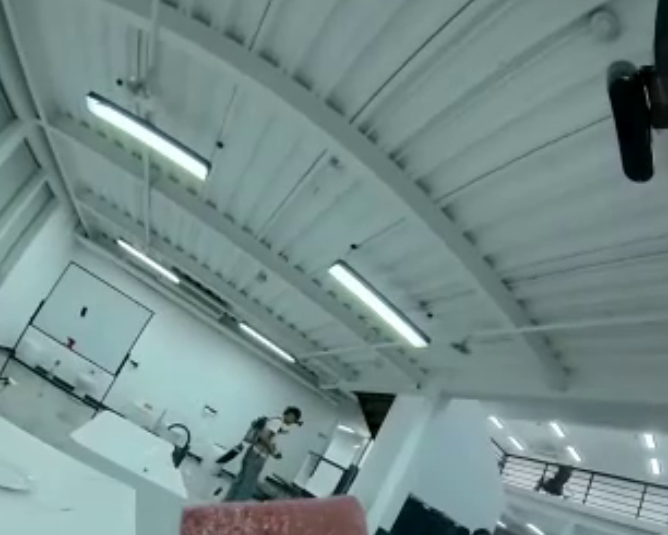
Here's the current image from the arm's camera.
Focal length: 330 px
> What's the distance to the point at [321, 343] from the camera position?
approximately 16 ft
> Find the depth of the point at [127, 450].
approximately 5 ft
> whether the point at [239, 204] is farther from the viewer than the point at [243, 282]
nope
